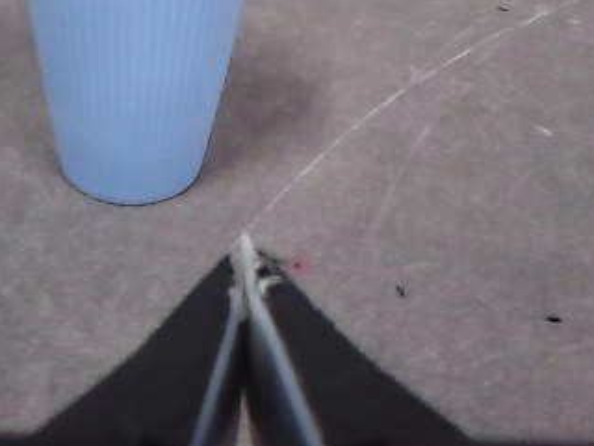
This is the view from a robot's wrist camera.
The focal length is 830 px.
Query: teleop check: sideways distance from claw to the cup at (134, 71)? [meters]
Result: That's 0.036 m to the left.
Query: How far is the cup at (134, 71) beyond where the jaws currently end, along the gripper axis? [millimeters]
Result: About 144 mm, forward only.
